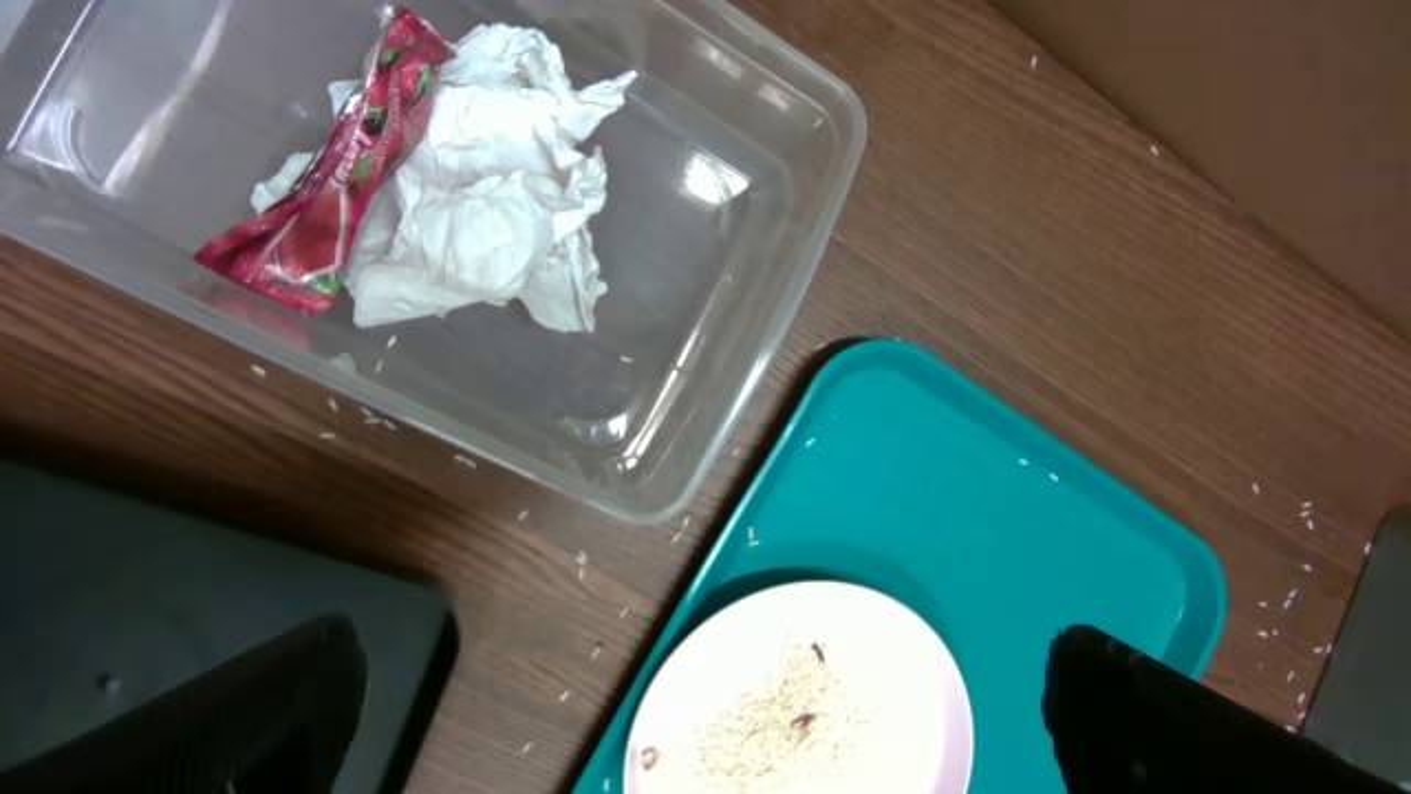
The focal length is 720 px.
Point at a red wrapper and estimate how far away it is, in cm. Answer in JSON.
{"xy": [281, 254], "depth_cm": 29.2}
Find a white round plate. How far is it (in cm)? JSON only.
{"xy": [885, 651], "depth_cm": 38.4}
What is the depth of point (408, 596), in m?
0.336
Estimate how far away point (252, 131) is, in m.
0.316
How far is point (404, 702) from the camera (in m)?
0.337
